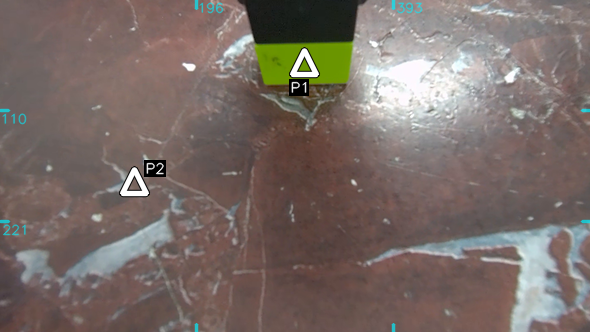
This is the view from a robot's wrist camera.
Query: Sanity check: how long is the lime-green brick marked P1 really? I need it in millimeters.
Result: Roughly 32 mm.
